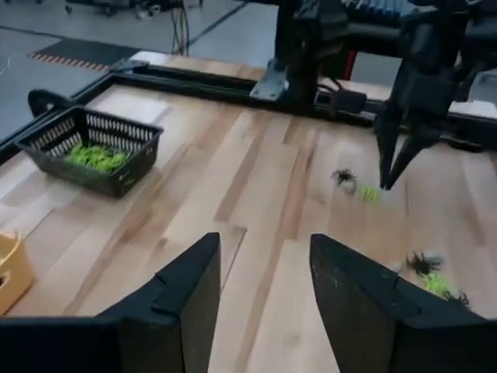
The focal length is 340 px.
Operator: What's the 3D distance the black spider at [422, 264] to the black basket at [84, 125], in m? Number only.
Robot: 0.478
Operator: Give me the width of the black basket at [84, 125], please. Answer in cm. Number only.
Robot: 16.1
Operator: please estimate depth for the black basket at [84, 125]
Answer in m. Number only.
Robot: 0.494
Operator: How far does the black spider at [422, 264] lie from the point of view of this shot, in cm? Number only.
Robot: 35.2
